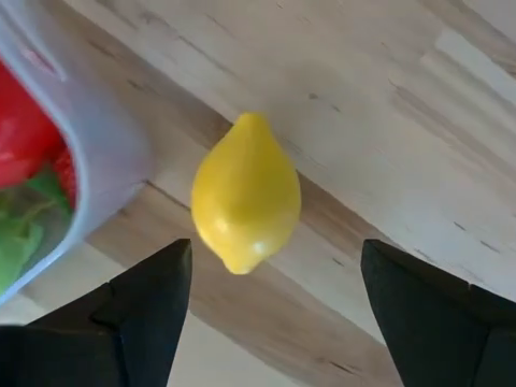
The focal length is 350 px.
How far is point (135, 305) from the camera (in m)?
0.07
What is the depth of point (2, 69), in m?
0.12
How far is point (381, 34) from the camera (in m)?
0.15
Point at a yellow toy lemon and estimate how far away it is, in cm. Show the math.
Location: (246, 188)
Endpoints: (209, 151), (287, 240)
Size in the image = √((287 - 209)² + (240 - 151)²) = 118 px
True size ≈ 4.5 cm
Depth = focal length · true size / size in the image = 350 · 4.5 / 118 = 13.3 cm
